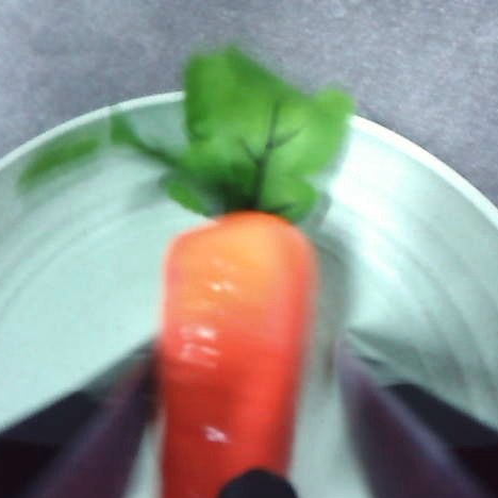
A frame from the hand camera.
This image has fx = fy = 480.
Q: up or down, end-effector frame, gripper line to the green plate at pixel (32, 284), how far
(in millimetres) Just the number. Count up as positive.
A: +5
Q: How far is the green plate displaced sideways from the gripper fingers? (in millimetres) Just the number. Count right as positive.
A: -72
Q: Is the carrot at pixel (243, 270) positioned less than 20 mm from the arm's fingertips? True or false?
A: False.
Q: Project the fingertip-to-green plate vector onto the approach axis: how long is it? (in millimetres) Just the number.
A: 30
